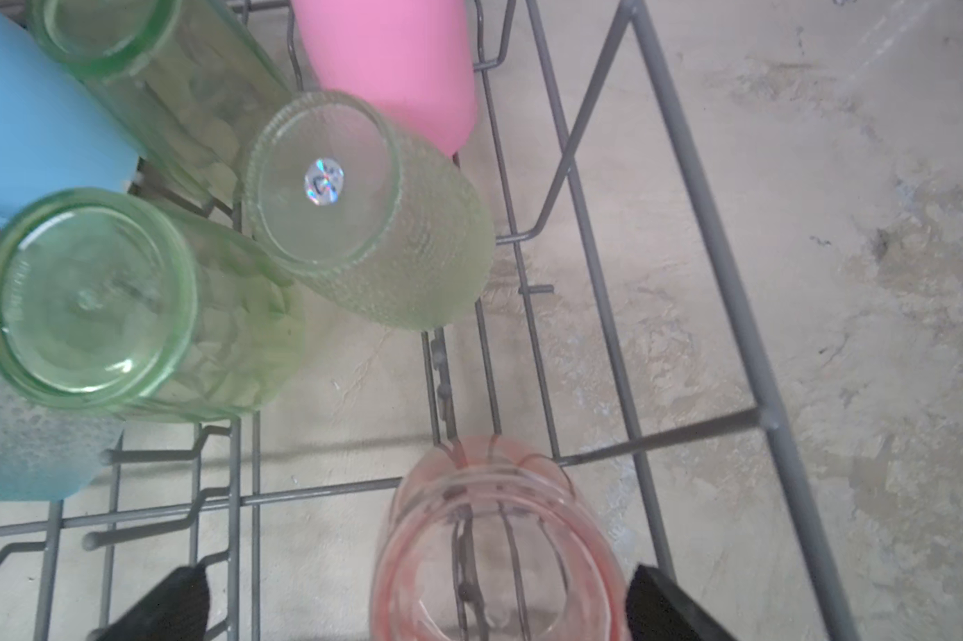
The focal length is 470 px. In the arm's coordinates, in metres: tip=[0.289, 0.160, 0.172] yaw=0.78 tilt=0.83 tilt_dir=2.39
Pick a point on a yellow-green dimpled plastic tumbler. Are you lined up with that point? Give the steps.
Yellow-green dimpled plastic tumbler: at (144, 315)
Going straight down, the gripper lands at: (426, 553)
Error right in the image ≈ -0.077 m
Error up in the image ≈ 0.066 m
Image right, in the arm's axes = (cos(yaw), sin(yaw)) = (cos(0.78), sin(0.78)) = (0.711, 0.703)
Image up, in the arm's axes = (-sin(yaw), cos(yaw)) = (-0.703, 0.711)
Move = error right * image right + error up * image up = -0.077 * (0.711, 0.703) + 0.066 * (-0.703, 0.711) = (-0.101, -0.007) m
Goal = tip + move = (0.289, 0.160) + (-0.101, -0.007) = (0.188, 0.153) m
Length of the move = sqrt((-0.101)^2 + (-0.007)^2) = 0.101 m
Lined up (within 0.02 m)? 0.101 >= 0.02, so no
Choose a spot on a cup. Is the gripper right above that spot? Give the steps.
Cup: at (130, 21)
Going straight down, the gripper lands at: (426, 553)
Error right in the image ≈ -0.105 m
Error up in the image ≈ 0.180 m
Image right, in the arm's axes = (cos(yaw), sin(yaw)) = (cos(0.78), sin(0.78)) = (0.711, 0.703)
Image up, in the arm's axes = (-sin(yaw), cos(yaw)) = (-0.703, 0.711)
Move = error right * image right + error up * image up = -0.105 * (0.711, 0.703) + 0.180 * (-0.703, 0.711) = (-0.201, 0.054) m
Goal = tip + move = (0.289, 0.160) + (-0.201, 0.054) = (0.088, 0.214) m
Length of the move = sqrt((-0.201)^2 + 0.054^2) = 0.208 m
Lined up (within 0.02 m)? 0.208 >= 0.02, so no
